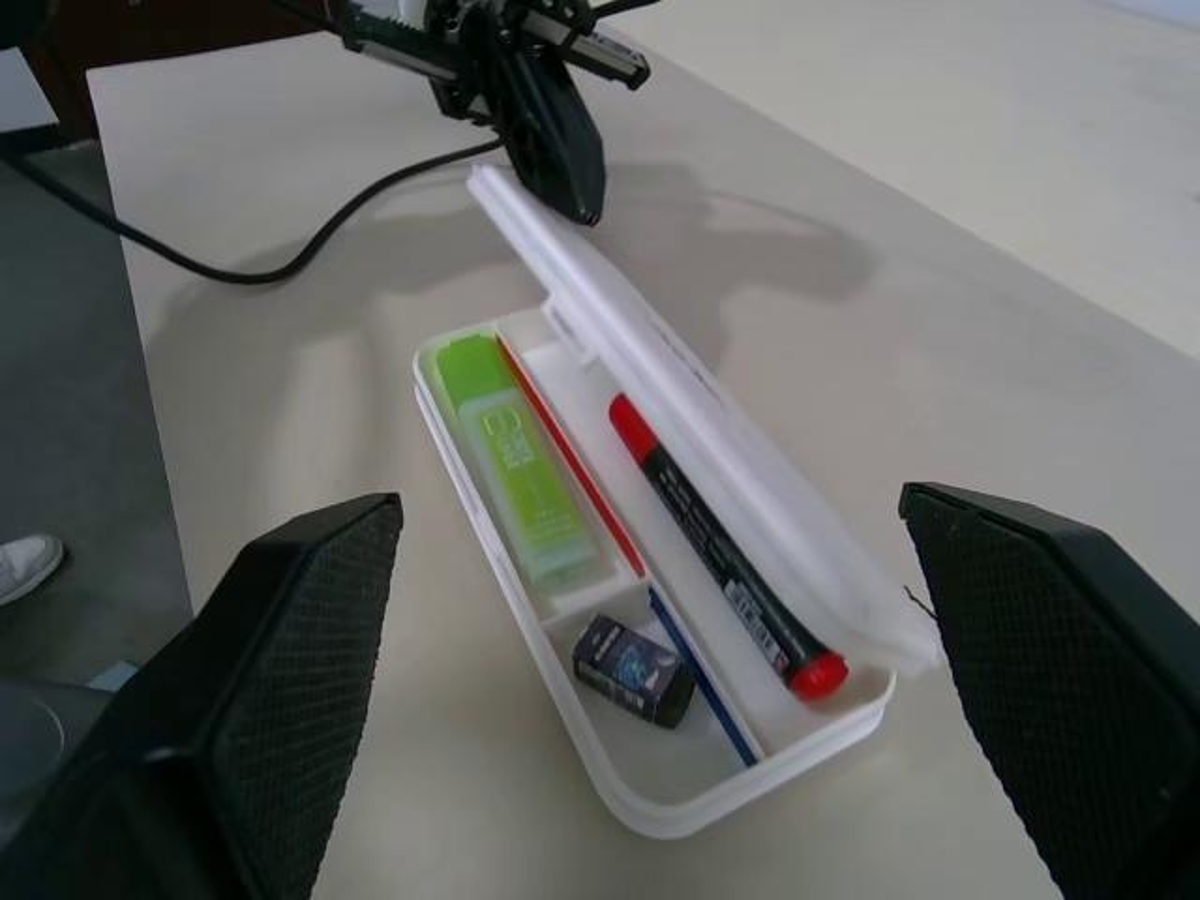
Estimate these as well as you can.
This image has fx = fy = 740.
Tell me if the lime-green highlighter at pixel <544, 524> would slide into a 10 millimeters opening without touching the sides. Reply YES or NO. NO
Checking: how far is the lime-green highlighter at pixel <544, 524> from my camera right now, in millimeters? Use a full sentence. The lime-green highlighter at pixel <544, 524> is at a depth of 234 millimeters.
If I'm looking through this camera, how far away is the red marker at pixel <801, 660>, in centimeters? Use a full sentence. Along the camera's viewing axis, the red marker at pixel <801, 660> is 20.0 centimeters out.
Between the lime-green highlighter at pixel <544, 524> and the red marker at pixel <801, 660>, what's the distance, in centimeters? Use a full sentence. From the lime-green highlighter at pixel <544, 524> to the red marker at pixel <801, 660> it is 8.7 centimeters.
